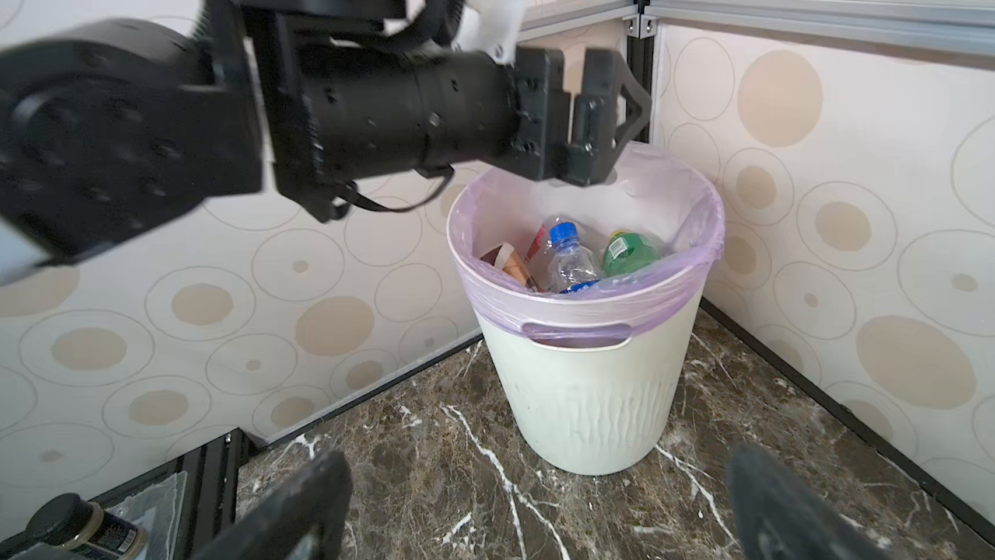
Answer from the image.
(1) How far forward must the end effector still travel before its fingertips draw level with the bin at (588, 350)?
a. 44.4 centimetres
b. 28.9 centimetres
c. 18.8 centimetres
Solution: c
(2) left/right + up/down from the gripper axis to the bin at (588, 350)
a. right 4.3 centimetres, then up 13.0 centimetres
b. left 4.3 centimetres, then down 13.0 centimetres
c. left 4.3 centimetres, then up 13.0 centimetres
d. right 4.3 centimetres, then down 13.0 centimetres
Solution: d
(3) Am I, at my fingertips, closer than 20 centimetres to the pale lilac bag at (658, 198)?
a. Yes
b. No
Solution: b
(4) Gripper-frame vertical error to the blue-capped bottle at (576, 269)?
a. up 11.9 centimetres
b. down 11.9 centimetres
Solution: b
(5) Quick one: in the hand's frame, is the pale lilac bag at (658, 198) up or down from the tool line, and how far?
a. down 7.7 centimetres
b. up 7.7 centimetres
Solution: a
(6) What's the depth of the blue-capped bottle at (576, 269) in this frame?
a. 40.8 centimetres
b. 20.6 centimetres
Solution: a
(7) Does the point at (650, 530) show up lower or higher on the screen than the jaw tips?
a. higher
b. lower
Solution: b
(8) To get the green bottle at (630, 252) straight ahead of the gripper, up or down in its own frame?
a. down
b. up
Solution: a
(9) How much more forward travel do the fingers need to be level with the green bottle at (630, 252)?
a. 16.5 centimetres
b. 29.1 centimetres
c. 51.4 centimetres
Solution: b
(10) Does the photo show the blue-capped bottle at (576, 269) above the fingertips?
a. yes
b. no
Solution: a
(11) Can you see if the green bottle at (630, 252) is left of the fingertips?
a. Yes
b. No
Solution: b
